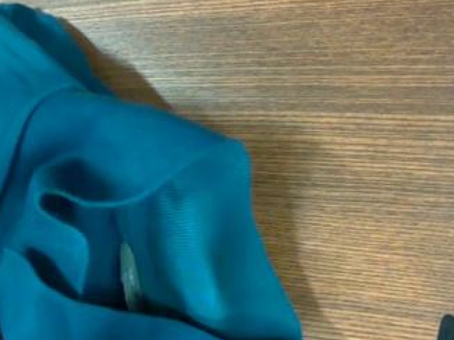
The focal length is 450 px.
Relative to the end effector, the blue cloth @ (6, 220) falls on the left.
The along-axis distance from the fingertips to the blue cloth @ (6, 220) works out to 114 mm.
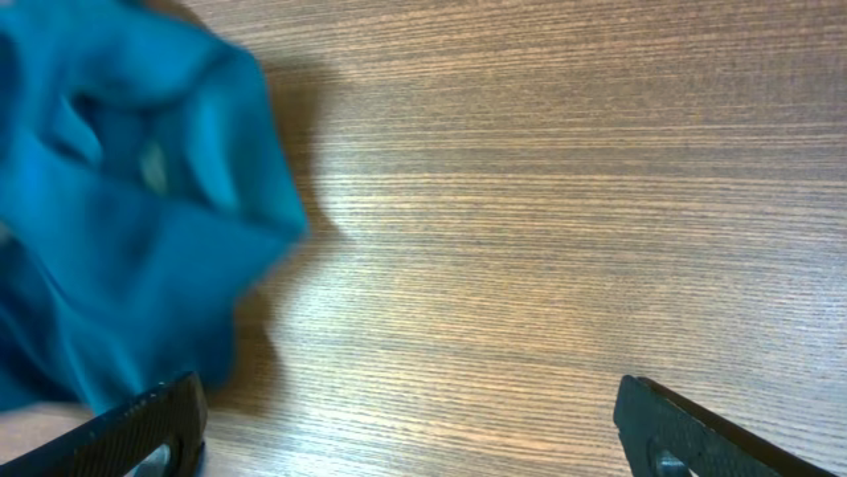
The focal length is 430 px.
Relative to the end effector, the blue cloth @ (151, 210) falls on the left.
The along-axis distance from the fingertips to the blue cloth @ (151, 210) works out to 160 mm.
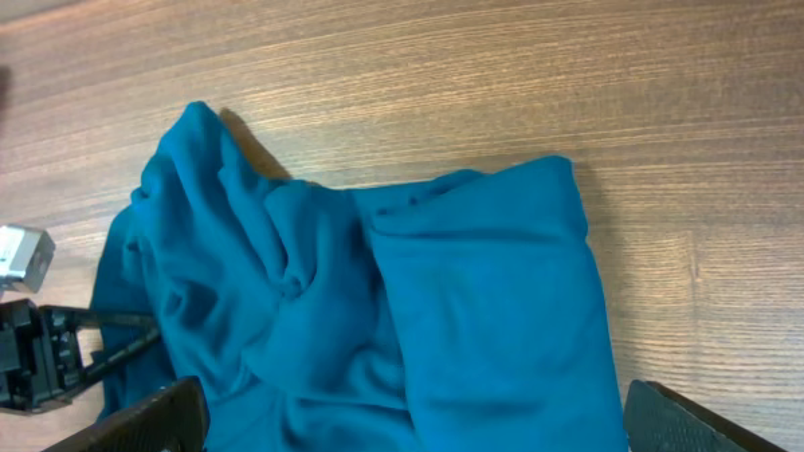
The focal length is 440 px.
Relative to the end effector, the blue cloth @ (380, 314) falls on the left.
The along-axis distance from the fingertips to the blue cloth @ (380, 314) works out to 188 mm.
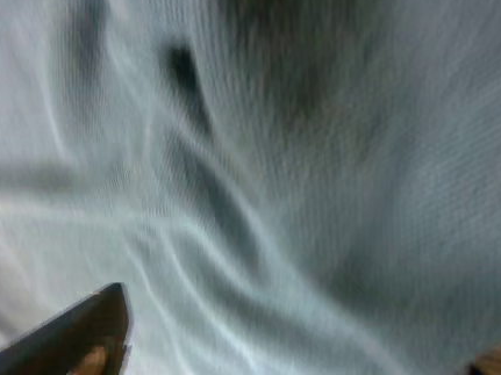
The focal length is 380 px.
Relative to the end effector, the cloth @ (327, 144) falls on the right.
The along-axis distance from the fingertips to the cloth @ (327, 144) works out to 23 mm.
